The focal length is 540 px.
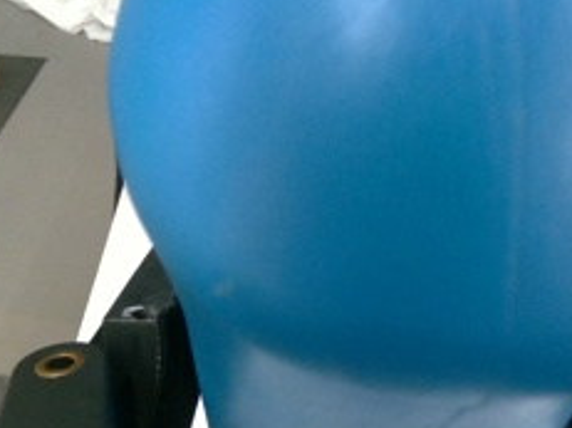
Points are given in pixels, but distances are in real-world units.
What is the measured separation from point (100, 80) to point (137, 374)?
1.665 m

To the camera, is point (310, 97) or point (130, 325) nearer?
point (310, 97)

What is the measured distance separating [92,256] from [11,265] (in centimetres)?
17.1

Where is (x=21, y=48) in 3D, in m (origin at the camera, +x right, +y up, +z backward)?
(-0.822, 0.515, -1.695)

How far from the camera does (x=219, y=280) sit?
4.8 centimetres

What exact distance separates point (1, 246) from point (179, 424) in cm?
126.9

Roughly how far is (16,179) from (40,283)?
333 millimetres

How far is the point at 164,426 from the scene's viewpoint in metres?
0.075

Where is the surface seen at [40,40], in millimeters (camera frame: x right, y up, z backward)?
(-774, 547, -1726)

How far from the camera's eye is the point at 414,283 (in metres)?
0.045

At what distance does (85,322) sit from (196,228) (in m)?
0.312

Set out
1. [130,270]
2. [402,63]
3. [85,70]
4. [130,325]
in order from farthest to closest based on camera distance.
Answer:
[85,70] → [130,270] → [130,325] → [402,63]

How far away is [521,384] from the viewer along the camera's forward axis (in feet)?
0.159

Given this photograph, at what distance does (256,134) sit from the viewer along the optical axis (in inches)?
1.77

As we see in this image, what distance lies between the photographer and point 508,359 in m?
0.047

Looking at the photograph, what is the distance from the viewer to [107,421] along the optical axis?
0.199 feet

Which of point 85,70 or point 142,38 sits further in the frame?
point 85,70

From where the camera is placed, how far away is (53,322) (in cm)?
107.1

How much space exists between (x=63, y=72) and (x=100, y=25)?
0.748ft

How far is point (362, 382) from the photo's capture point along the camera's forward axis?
1.94 inches

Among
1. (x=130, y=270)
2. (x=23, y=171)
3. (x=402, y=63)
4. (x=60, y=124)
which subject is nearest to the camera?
(x=402, y=63)

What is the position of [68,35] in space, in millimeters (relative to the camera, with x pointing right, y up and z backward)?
(-698, 571, -1752)

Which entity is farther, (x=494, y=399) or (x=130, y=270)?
(x=130, y=270)
